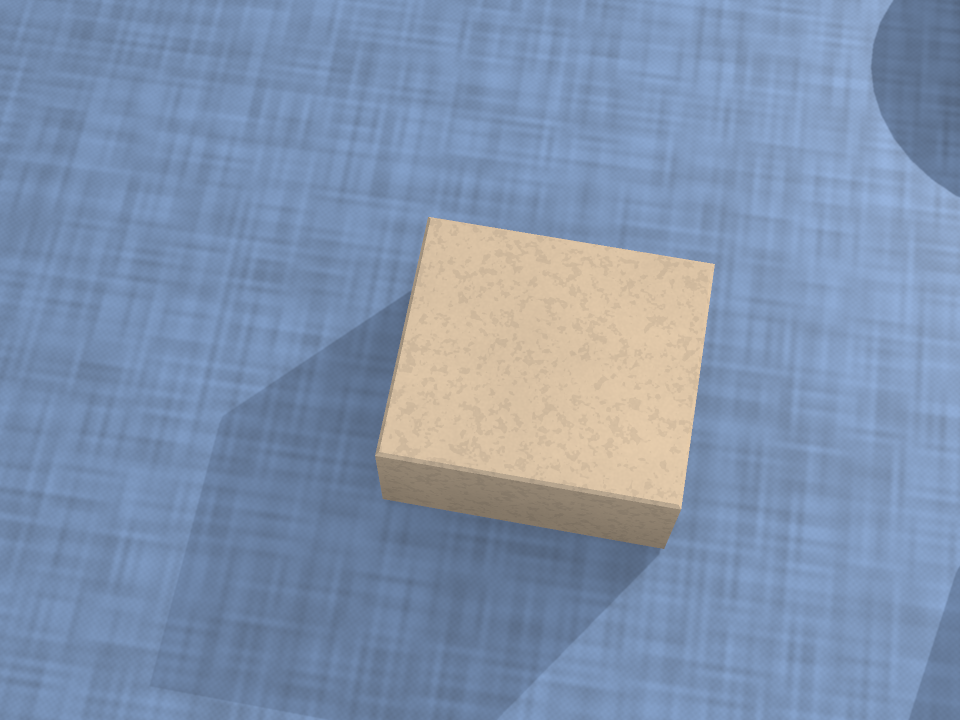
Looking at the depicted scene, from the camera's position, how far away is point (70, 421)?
0.378 m

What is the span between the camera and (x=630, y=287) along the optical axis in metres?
0.356

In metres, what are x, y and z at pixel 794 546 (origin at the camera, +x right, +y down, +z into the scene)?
(0.076, 0.045, 0.367)

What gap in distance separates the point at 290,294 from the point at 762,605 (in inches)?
5.60

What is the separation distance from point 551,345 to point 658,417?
30 millimetres

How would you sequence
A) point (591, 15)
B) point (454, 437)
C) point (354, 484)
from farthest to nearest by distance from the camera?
point (591, 15), point (354, 484), point (454, 437)

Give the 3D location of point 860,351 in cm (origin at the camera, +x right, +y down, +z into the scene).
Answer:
(9.7, -0.2, 38.7)

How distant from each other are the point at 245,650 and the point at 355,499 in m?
0.045

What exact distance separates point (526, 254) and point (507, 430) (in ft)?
0.147

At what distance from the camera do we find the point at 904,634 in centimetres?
35.9

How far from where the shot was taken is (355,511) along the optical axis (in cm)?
37.0

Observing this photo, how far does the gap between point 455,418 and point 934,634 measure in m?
0.126

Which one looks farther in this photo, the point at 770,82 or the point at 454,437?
the point at 770,82

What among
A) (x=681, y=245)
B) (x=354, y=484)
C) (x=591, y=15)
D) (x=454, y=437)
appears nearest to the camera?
(x=454, y=437)

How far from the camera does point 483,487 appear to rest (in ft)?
1.139

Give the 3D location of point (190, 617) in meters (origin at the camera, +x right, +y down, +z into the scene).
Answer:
(-0.069, 0.061, 0.359)

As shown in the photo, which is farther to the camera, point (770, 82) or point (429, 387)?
point (770, 82)

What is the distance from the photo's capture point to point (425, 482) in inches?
13.84

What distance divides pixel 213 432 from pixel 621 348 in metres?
0.105

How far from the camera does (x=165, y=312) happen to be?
1.280 feet

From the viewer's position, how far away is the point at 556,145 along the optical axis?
410mm

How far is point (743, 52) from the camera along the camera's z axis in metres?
0.422
